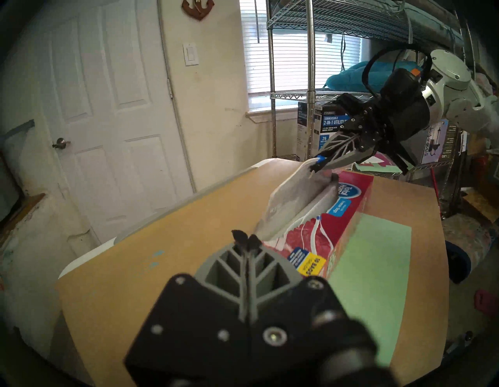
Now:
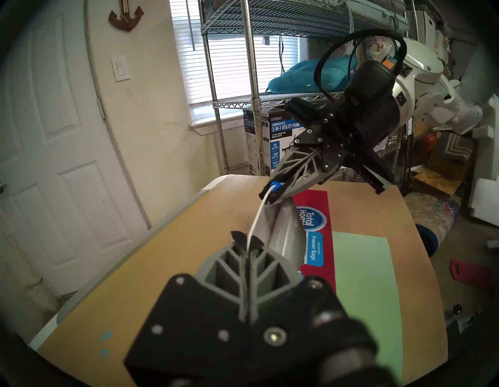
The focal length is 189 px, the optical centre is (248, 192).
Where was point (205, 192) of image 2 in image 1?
[251, 169]
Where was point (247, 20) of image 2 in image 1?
[310, 19]
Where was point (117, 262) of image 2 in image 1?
[176, 206]
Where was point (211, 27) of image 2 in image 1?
[276, 22]
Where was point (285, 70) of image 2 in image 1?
[345, 69]
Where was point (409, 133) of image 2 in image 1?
[463, 149]
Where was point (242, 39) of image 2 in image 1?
[305, 35]
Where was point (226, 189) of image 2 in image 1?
[272, 168]
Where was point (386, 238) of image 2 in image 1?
[410, 227]
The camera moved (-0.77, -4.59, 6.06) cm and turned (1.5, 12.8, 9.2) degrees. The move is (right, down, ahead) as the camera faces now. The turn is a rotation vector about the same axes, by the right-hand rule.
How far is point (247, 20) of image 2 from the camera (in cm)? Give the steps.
In image 1: (310, 19)
Lens distortion: too large to triangulate
Estimated depth: about 49.6 cm
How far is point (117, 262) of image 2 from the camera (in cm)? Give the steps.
In image 1: (176, 206)
Lens distortion: too large to triangulate
Estimated depth: about 28.2 cm
